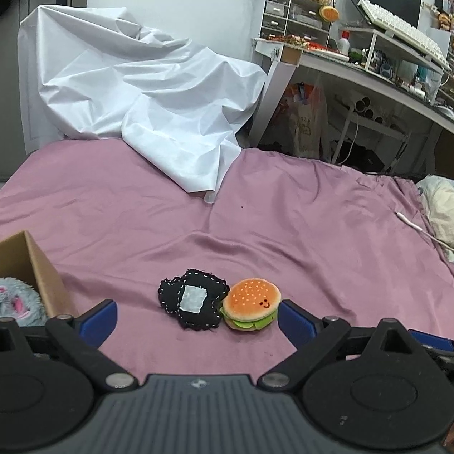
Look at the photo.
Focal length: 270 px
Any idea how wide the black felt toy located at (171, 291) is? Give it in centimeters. 6 centimeters
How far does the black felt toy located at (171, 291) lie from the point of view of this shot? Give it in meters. 0.25 meters
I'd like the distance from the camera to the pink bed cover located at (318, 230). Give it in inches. 14 inches
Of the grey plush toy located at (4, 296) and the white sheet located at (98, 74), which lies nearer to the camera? the grey plush toy
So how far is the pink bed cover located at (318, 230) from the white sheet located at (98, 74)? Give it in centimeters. 59 centimeters
